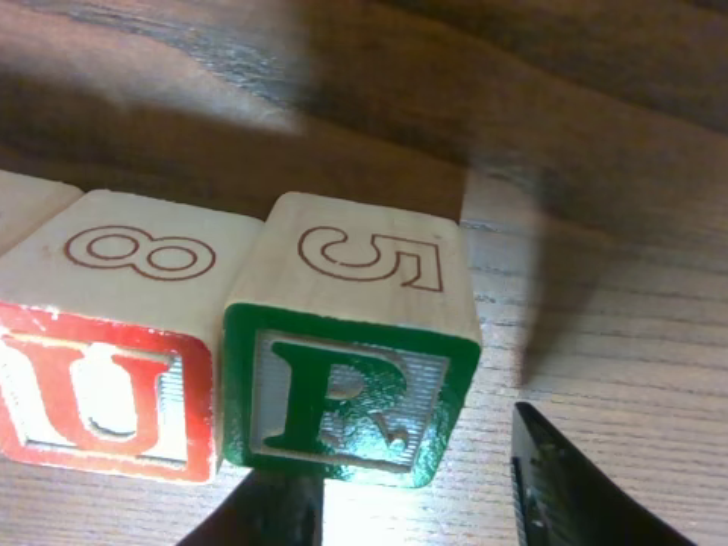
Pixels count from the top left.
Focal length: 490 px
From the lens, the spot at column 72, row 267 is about 2.5 inches away.
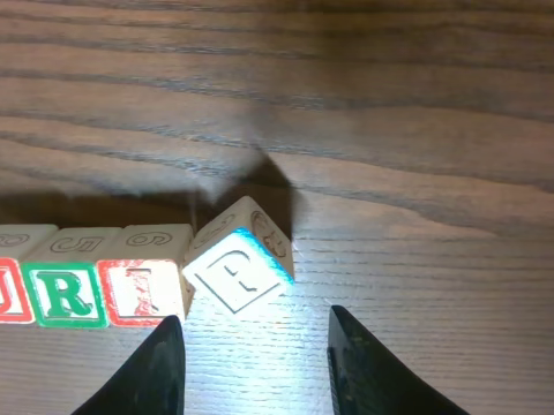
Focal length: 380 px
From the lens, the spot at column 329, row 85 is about 5.4 inches away.
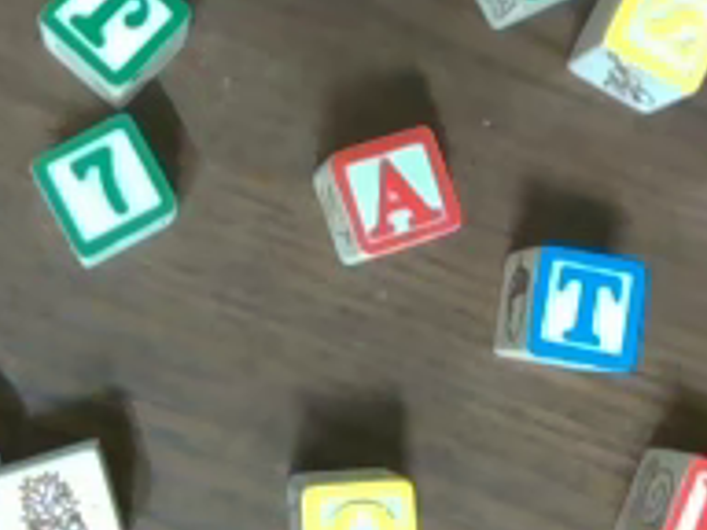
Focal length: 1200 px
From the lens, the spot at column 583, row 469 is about 14.2 inches away.
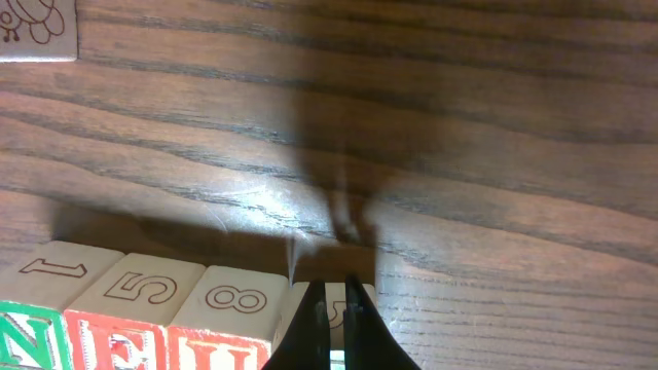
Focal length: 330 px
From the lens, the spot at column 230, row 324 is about 3.8 inches away.
